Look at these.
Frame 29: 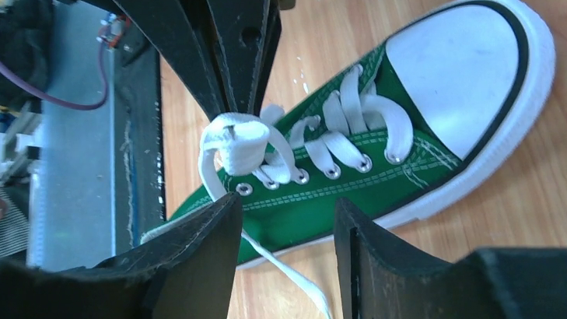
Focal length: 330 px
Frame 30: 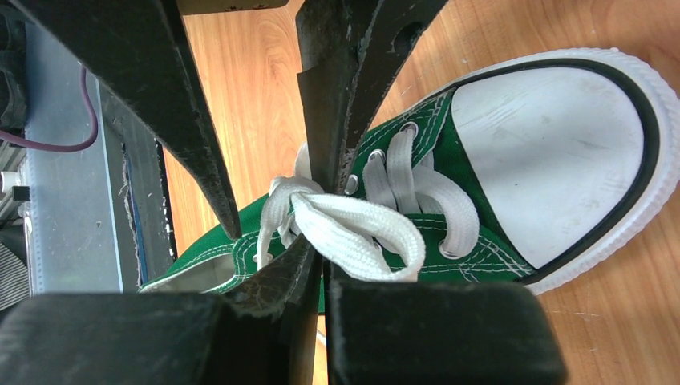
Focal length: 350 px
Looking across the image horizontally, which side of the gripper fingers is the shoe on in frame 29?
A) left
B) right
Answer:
B
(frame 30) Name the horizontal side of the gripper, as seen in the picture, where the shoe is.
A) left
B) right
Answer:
B
